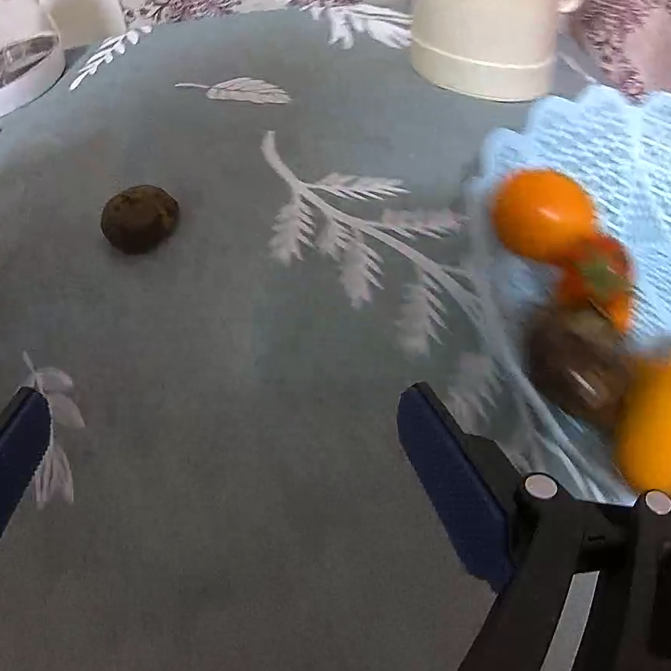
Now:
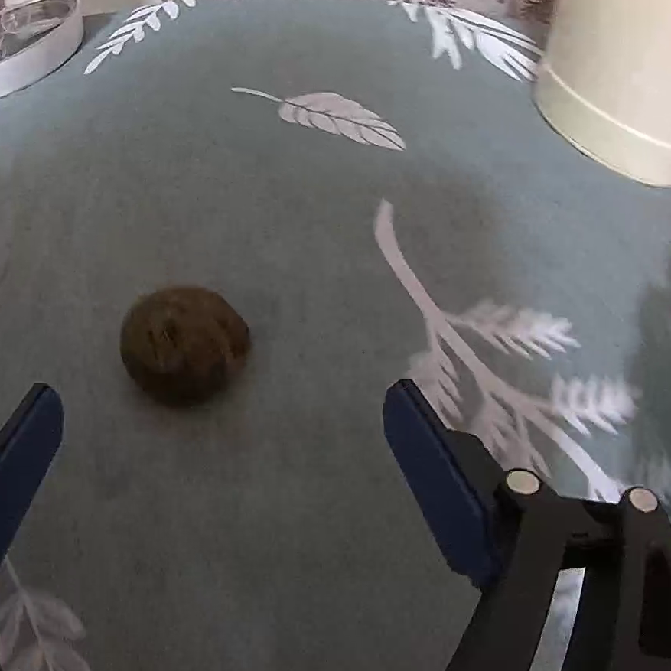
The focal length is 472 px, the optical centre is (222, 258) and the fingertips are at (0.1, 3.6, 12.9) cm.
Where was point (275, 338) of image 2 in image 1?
[197, 208]
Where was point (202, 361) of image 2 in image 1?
[147, 215]
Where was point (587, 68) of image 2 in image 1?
[436, 25]
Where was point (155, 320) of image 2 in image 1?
[118, 201]
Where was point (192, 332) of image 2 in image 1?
[141, 201]
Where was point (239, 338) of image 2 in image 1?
[171, 206]
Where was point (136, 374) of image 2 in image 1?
[109, 234]
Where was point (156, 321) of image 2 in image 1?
[119, 201]
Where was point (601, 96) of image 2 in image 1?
[451, 43]
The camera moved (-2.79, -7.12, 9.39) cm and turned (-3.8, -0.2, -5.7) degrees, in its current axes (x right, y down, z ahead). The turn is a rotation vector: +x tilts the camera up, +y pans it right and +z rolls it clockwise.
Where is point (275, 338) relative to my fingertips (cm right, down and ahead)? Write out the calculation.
Match in image 1: (197, 208)
Lens distortion: small
Corrected for the turn = (197, 208) rotated by (3.8, 0.2, 5.7) degrees = (205, 174)
Parallax in y = 174 - 338 = -164 px
Pixels from centre = 174 - 258 = -84 px
Depth = (focal length × move down - pixels from centre × move ahead) / parallax = (472 × (-7.12) - (-84) × 9.39) / (-164) = (-3360.64 - (-788.76)) / (-164) = -2571.88 / (-164) = 15.7 cm
Right of the camera = (x - centre x) × depth / focal length = (275 - 222) × 15.7 / 472 = 1.8 cm
Down from the camera = (y - centre y) × depth / focal length = (338 - 258) × 15.7 / 472 = 2.7 cm
From the fingertips = (right, down, depth) - fingertips = (1.8, 2.7, 15.7) - (0.1, 3.6, 12.9) = (1.7, -0.9, 2.8) cm
If I closed now, would that point be between the fingertips? no
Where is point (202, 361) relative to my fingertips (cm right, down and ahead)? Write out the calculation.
Match in image 1: (147, 215)
Lens distortion: small
Corrected for the turn = (147, 215) rotated by (3.8, 0.2, 5.7) degrees = (154, 176)
Parallax in y = 176 - 361 = -185 px
Pixels from centre = 176 - 258 = -82 px
Depth = (focal length × move down - pixels from centre × move ahead) / parallax = (472 × (-7.12) - (-82) × 9.39) / (-185) = (-3360.64 - (-769.98)) / (-185) = -2590.66 / (-185) = 14.0 cm
Right of the camera = (x - centre x) × depth / focal length = (202 - 222) × 14.0 / 472 = -0.6 cm
Down from the camera = (y - centre y) × depth / focal length = (361 - 258) × 14.0 / 472 = 3.1 cm
From the fingertips = (right, down, depth) - fingertips = (-0.6, 3.1, 14.0) - (0.1, 3.6, 12.9) = (-0.7, -0.5, 1.1) cm
If I closed now, would that point be between the fingertips? maybe
